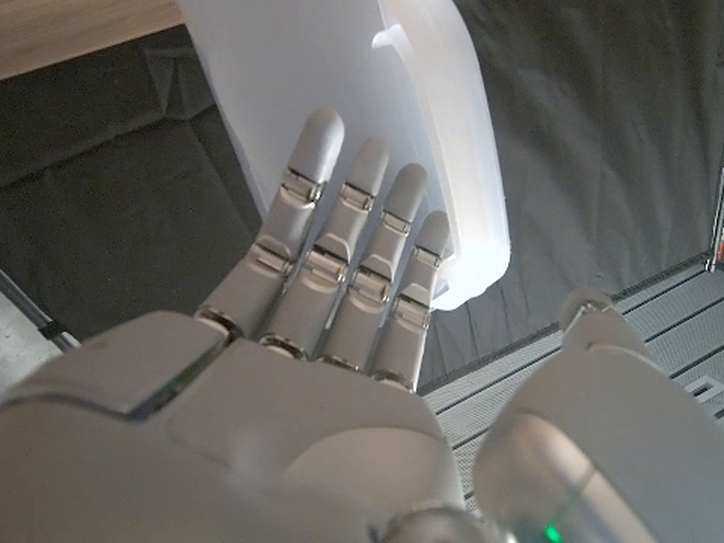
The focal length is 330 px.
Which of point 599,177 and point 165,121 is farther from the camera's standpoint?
point 599,177

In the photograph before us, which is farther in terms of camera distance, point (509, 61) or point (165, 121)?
point (509, 61)

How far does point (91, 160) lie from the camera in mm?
545

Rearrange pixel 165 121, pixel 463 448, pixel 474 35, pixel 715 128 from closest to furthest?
1. pixel 165 121
2. pixel 474 35
3. pixel 715 128
4. pixel 463 448

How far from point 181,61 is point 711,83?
1113 mm

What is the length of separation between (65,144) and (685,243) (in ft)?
4.735

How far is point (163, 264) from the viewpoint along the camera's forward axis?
24.70 inches

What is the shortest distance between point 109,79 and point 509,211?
2.479 feet

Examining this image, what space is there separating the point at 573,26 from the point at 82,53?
818 millimetres

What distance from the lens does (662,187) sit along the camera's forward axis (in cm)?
83.6

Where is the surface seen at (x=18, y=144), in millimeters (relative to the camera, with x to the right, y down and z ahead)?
(-498, -170, 518)

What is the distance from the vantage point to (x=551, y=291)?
880 mm

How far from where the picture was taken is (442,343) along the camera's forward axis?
0.857 meters

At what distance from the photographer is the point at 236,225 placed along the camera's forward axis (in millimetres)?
630

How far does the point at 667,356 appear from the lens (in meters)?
1.561

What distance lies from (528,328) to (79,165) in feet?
3.337

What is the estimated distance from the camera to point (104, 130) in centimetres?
53.4

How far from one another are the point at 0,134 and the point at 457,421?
1.660m

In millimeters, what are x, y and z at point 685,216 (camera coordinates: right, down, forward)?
(898, -140, 893)

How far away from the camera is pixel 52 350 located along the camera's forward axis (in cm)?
64.6

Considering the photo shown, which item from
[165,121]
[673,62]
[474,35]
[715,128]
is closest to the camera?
[165,121]

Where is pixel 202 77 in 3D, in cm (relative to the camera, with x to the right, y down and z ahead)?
(-24.3, -27.4, 53.6)
